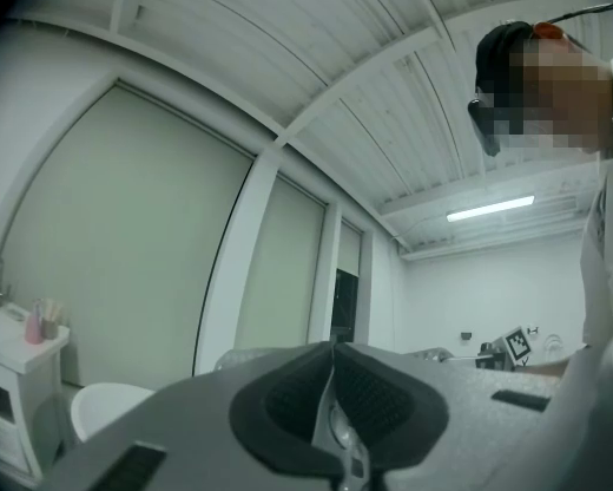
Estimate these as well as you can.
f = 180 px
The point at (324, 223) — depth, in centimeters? 213.9 centimeters.
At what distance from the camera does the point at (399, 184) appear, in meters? 2.156 meters.
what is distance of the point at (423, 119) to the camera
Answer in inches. 50.5 inches.
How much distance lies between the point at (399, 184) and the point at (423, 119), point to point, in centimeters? 96.6 centimeters.
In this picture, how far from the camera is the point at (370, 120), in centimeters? 146.8 centimeters.
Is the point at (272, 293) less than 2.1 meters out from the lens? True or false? True.
